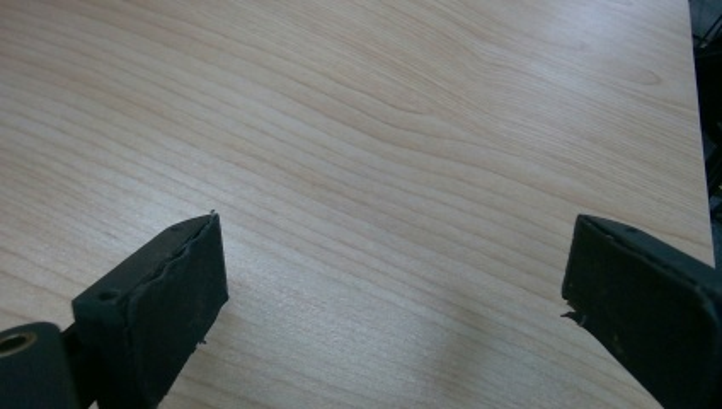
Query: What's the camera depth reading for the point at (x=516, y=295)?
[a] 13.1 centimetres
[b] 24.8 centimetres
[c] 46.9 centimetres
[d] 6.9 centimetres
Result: a
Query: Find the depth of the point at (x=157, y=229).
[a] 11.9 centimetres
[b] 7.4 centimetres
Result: a
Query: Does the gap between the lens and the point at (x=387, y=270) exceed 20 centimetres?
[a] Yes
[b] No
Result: b
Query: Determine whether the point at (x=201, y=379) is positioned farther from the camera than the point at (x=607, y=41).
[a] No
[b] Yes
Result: a
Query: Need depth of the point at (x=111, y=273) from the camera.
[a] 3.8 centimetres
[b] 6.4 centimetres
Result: b
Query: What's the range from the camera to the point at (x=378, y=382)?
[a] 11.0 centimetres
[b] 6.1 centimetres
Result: a
